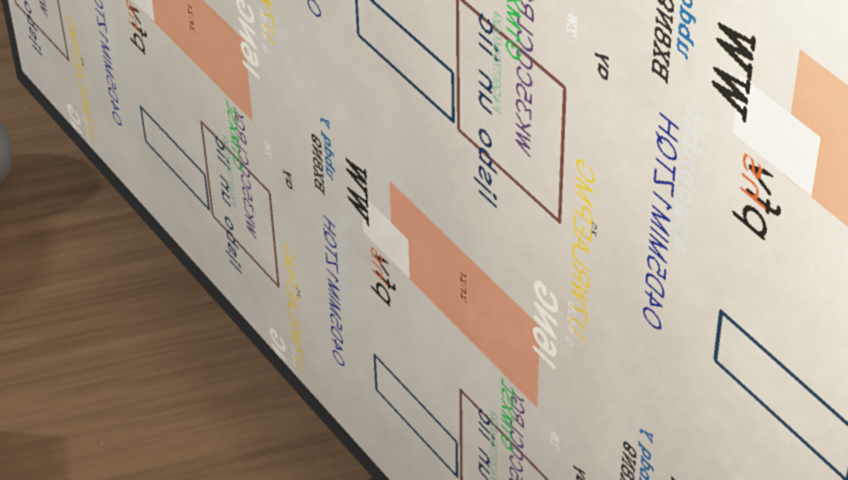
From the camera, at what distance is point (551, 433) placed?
58.7 centimetres

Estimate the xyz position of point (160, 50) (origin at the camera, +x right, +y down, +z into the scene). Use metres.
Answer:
(-0.089, -0.064, 0.717)

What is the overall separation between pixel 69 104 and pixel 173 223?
0.260 ft

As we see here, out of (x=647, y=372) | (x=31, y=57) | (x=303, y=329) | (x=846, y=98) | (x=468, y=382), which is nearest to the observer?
(x=846, y=98)

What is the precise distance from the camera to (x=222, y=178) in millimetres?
720

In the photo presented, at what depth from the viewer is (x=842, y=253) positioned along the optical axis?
43.1 cm

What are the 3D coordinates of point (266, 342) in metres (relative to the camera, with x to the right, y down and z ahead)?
(-0.056, 0.037, 0.755)

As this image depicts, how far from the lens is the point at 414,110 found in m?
0.571

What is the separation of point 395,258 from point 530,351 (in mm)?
67

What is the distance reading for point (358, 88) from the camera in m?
0.595

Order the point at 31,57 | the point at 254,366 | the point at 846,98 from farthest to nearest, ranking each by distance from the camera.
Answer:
the point at 254,366 → the point at 31,57 → the point at 846,98

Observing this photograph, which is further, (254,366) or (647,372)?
(254,366)

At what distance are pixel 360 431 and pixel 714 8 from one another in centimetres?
31.4

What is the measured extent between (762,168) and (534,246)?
11.3 centimetres

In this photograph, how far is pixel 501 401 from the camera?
23.85 inches

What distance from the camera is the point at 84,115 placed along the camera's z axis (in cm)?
81.9

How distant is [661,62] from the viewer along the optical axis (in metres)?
0.457

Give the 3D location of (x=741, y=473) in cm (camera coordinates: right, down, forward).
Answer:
(7.6, 5.6, 50.6)

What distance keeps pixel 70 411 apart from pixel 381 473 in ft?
0.735

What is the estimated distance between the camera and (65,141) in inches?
39.94

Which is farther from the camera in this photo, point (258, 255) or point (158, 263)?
point (158, 263)

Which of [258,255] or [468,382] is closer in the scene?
[468,382]

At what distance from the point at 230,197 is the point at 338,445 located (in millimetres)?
189
